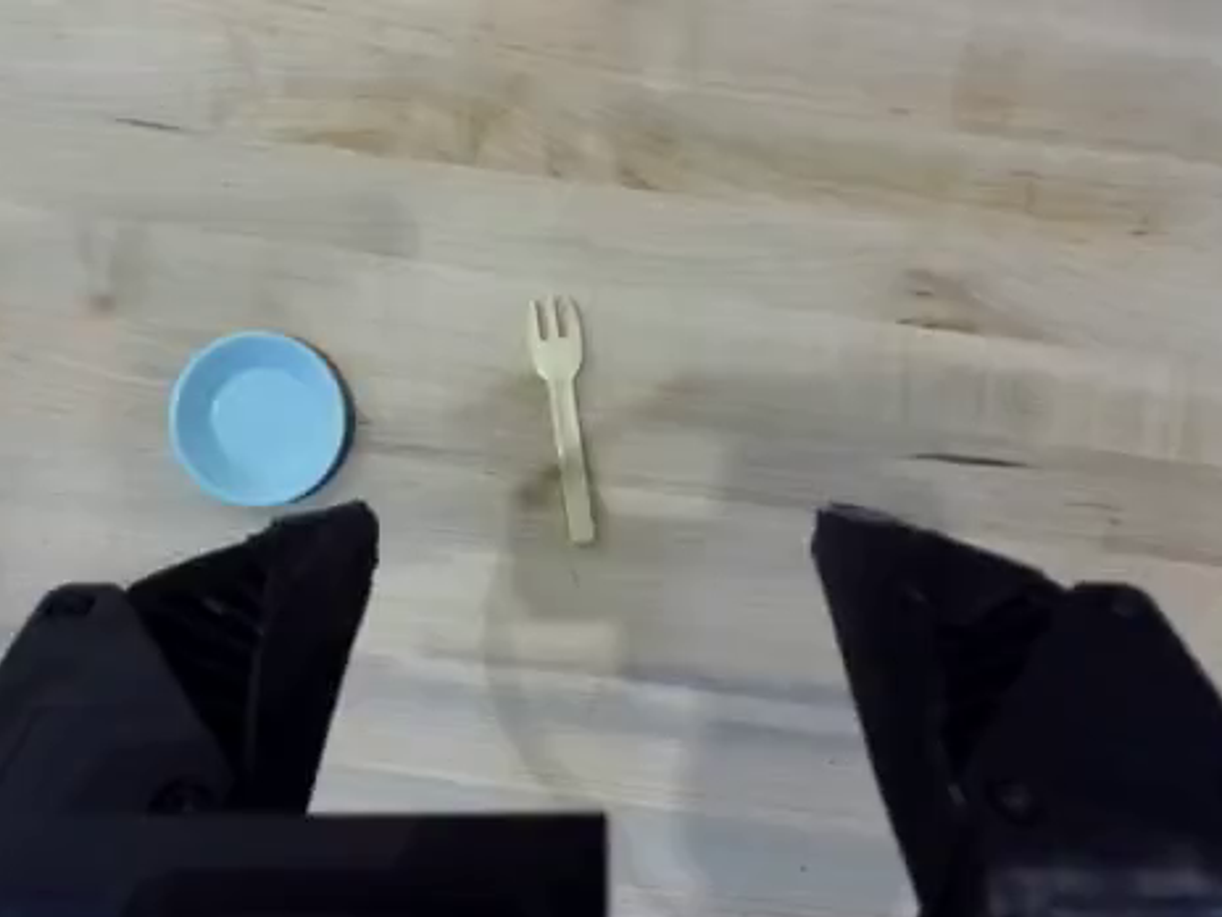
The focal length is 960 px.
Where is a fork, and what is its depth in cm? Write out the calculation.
Position in the image: (564, 415)
Opposite edges: (552, 296), (569, 538)
Size in the image = sqrt((569 - 552)**2 + (538 - 296)**2) = 243 px
True size ~ 11.0 cm
Distance = focal length * true size / size in the image = 960 * 11.0 / 243 = 43.5 cm
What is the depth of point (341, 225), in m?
0.441
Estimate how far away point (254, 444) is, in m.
0.438
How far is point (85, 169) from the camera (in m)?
0.440
